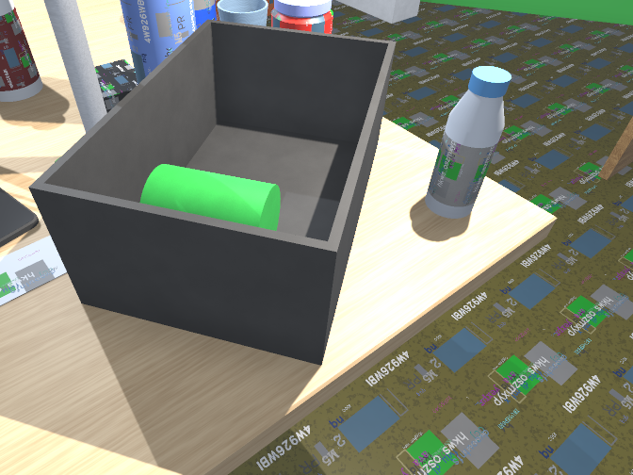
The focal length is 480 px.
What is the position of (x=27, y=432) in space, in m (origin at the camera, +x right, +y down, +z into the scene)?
(-0.189, 0.128, 0.298)

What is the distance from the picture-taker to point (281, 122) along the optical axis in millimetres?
563

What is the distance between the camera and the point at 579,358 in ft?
4.83

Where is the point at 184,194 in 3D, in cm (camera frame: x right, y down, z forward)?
(-10.6, -3.4, 37.3)

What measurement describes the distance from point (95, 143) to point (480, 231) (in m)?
0.35

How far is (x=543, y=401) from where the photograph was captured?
1361mm

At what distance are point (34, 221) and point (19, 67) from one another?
270 mm

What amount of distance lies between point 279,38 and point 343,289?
0.897 feet

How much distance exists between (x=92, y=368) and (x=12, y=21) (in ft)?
1.51

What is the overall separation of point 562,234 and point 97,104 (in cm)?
180.7

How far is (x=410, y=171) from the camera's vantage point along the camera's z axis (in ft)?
1.73

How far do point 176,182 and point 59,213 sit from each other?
9.9 cm

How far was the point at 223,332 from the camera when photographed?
352 mm

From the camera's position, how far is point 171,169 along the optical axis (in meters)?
0.39

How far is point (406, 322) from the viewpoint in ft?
1.26

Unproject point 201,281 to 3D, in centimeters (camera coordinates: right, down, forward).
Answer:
(-7.8, 2.9, 31.5)

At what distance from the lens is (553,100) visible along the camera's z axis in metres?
2.61

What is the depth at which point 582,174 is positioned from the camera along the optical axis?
2143 millimetres
